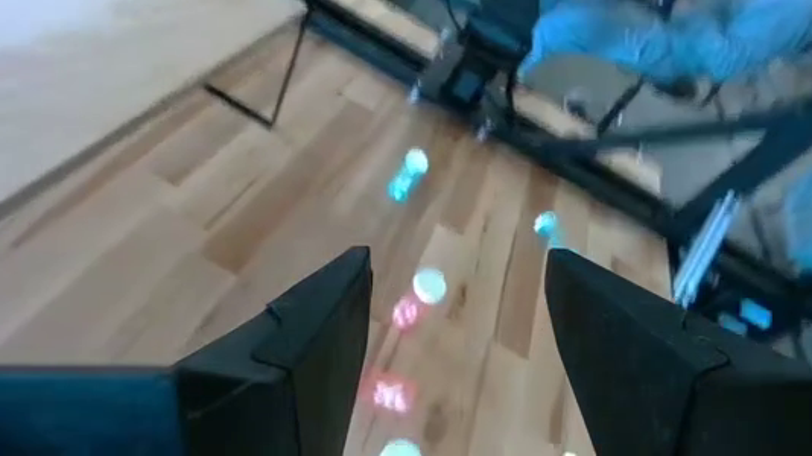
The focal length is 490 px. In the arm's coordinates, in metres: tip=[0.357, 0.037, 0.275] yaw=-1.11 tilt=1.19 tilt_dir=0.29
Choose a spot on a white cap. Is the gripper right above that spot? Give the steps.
White cap: at (428, 280)
Going straight down, the gripper lands: below the picture
Gap right in the picture ≈ 0.117 m
Gap up in the picture ≈ 0.217 m
Picture right, in the arm's axes = (cos(yaw), sin(yaw)) = (cos(-1.11), sin(-1.11)) = (0.445, -0.896)
Picture up, in the arm's axes = (-sin(yaw), cos(yaw)) = (0.896, 0.445)
Move = gap right * picture right + gap up * picture up = 0.117 * (0.445, -0.896) + 0.217 * (0.896, 0.445) = (0.246, -0.008) m
New position = tip + move = (0.357, 0.037) + (0.246, -0.008) = (0.603, 0.029) m
Distance to move = sqrt(0.246^2 + (-0.008)^2) = 0.246 m
Lined up (within 0.02 m)? 0.246 >= 0.02, so no
